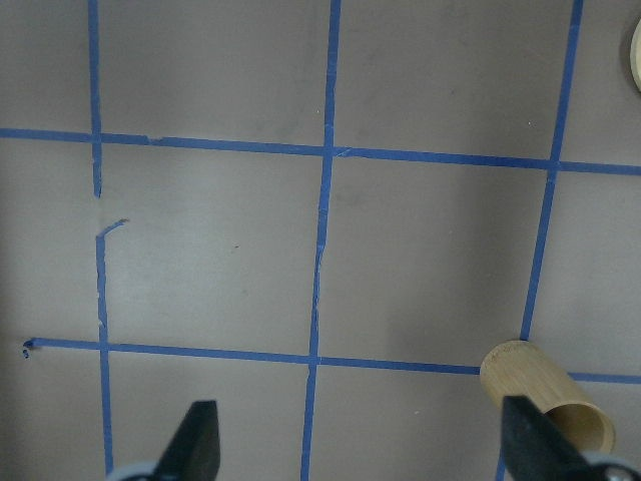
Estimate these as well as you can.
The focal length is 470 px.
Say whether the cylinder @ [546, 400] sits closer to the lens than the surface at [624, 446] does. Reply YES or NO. YES
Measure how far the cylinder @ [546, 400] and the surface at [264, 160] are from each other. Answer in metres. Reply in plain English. The straight-line distance between the cylinder @ [546, 400] and the surface at [264, 160] is 0.355 meters.
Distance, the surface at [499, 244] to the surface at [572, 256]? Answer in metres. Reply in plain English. Between the surface at [499, 244] and the surface at [572, 256], the distance is 0.082 meters.
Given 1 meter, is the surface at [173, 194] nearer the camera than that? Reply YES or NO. YES
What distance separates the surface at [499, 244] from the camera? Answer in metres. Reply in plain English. From the lens, the surface at [499, 244] is about 0.507 meters away.
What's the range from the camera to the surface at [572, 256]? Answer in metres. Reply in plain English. The surface at [572, 256] lies at roughly 0.508 meters from the camera.
